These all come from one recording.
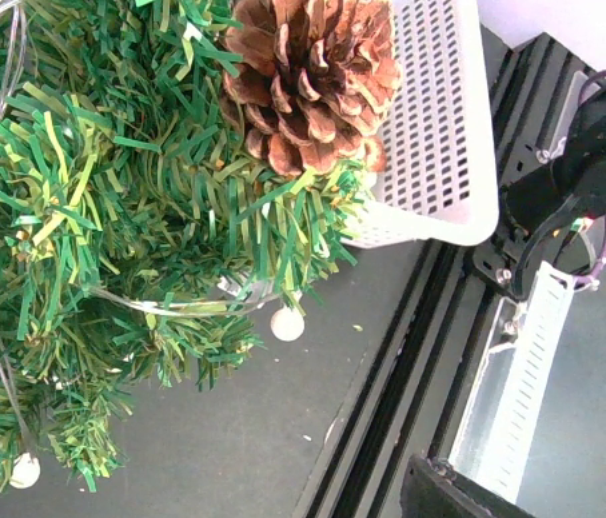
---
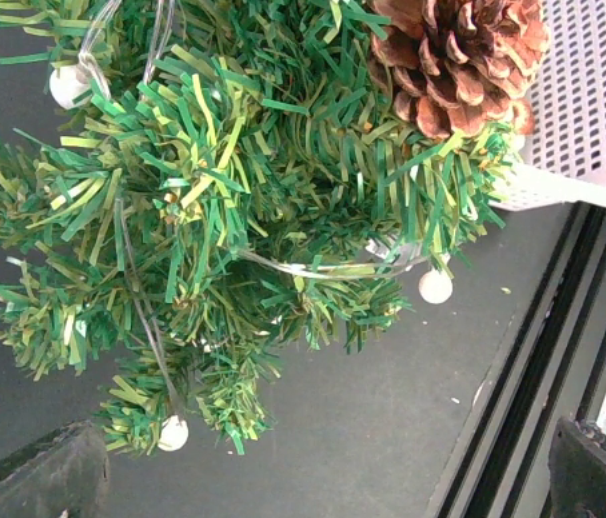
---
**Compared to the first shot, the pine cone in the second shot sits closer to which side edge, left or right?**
right

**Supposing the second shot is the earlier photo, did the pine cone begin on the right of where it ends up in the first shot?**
yes

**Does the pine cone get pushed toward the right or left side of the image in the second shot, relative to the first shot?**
right

